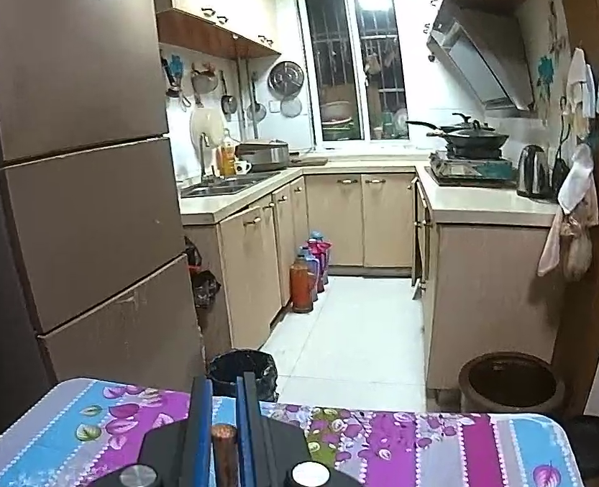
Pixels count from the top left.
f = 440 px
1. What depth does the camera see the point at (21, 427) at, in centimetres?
51.3 centimetres.
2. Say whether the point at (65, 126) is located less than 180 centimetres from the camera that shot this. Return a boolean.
True
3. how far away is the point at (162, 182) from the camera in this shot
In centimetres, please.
114.8 centimetres.
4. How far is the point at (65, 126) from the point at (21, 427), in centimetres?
60.5 centimetres.
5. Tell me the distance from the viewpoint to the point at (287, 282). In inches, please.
102.1 inches.
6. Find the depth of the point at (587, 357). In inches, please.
47.3 inches.
